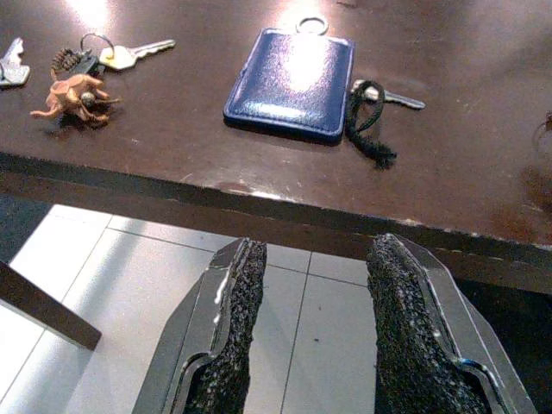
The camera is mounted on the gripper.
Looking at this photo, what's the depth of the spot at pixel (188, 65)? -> about 24 cm
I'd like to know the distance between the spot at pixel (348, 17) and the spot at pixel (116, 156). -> about 22 cm
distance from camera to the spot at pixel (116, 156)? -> about 19 cm
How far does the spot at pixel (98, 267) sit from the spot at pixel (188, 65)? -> about 89 cm
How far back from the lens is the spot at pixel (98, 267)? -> about 97 cm
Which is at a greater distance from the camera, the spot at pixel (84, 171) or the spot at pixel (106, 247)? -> the spot at pixel (106, 247)
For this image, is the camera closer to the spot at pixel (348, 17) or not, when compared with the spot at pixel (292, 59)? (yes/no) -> no
